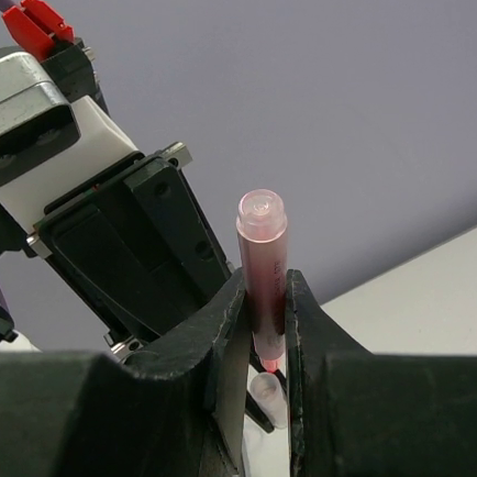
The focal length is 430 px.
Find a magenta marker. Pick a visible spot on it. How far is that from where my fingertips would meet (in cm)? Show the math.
Where the fingertips would meet: pixel (269, 279), depth: about 14.9 cm
Magenta marker: pixel (262, 222), depth: about 9.7 cm
Ahead = object depth - fingertip depth = 9.7 - 14.9 = -5.2 cm
Right of the fingertips: about 0.0 cm
Down from the fingertips: about -1.9 cm
Total distance = sqrt(ahead^2 + right^2 + down^2) = sqrt((-5.2)^2 + 0.0^2 + (-1.9)^2) = 5.5 cm
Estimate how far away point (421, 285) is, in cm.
71.7
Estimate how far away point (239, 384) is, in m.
0.10
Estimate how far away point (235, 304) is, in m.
0.11
